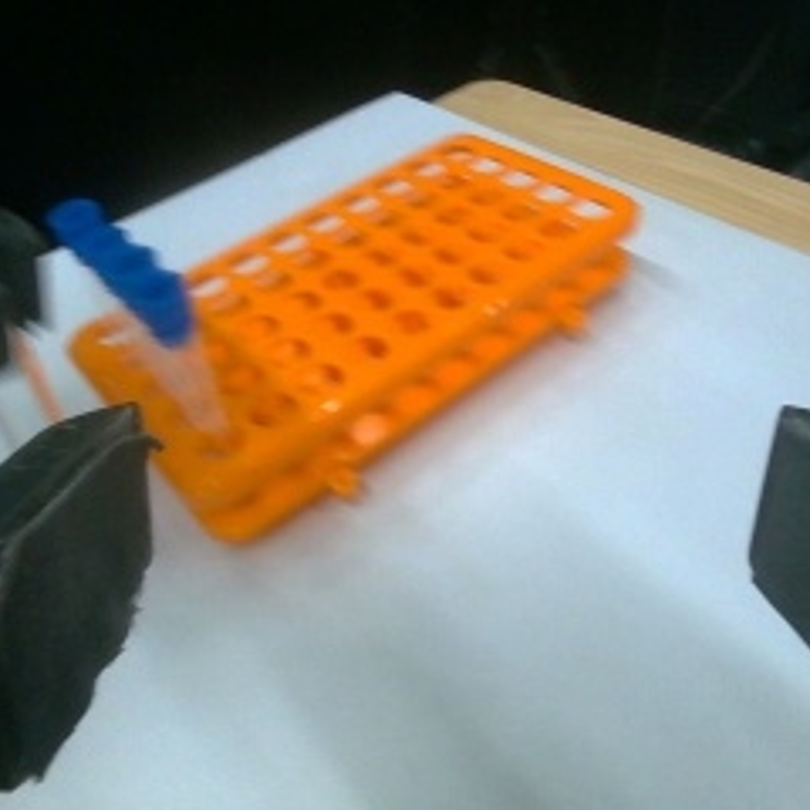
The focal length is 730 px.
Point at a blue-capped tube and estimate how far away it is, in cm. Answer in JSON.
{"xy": [156, 329], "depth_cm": 21.6}
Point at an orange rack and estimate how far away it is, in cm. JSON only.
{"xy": [366, 312], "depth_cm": 30.4}
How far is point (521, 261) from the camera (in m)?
0.33
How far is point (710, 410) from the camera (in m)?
0.31
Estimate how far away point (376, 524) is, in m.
0.29
